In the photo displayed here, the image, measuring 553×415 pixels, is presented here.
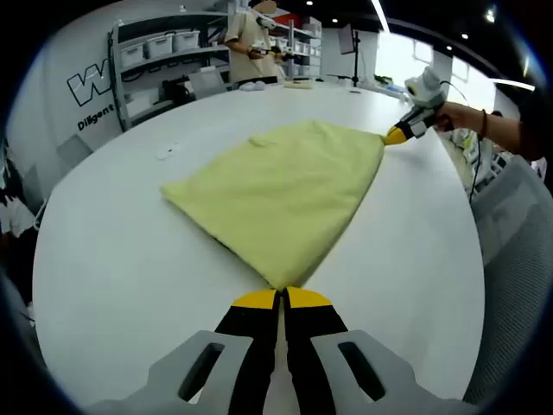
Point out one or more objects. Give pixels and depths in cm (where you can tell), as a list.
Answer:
- yellow garment (277, 189): 20.4 cm
- tabletop (112, 259)

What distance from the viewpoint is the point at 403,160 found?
295mm

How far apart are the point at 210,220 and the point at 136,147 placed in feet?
1.43

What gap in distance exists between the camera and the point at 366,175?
23.6 cm

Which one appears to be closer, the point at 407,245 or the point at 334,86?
the point at 407,245

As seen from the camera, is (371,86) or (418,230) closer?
(418,230)

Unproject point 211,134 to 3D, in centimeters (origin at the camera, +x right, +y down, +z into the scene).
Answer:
(-16.0, -16.7, 37.7)

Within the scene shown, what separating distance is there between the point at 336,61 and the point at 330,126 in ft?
16.24

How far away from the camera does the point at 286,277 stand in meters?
0.13

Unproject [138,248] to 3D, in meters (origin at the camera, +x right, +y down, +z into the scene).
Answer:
(-0.158, 0.046, 0.156)

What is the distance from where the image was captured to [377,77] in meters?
2.75

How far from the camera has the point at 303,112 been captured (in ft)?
1.61

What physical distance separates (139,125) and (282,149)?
0.77 metres

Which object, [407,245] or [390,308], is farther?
[407,245]

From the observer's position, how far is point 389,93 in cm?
229.7

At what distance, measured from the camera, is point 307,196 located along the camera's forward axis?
196 mm

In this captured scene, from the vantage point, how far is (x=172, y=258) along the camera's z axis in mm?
151

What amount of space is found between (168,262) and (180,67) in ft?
9.57
